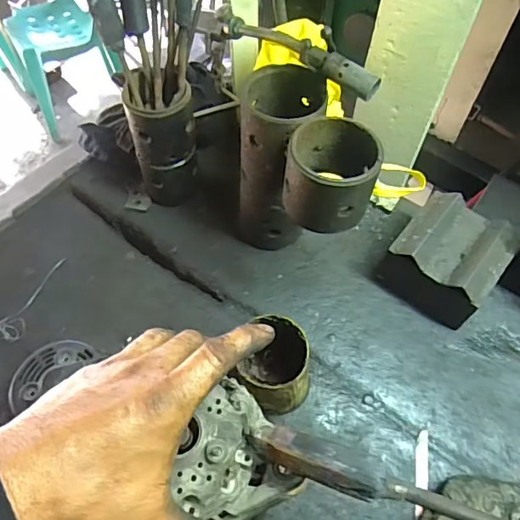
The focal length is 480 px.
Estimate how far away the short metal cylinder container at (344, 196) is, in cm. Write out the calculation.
Edges: (332, 117), (332, 233)
Real size ≈ 11.5 cm
Size in the image = 233 - 117 = 116 px
Depth = focal length * real size / size in the image = 480 * 11.5 / 116 = 47.6 cm
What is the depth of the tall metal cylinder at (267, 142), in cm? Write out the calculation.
Edges: (283, 64), (280, 248)
Real size ≈ 22.0 cm
Size in the image = sqrt((283 - 280)^2 + (248 - 64)^2) = 184 px
Depth = focal length * real size / size in the image = 480 * 22.0 / 184 = 57.4 cm
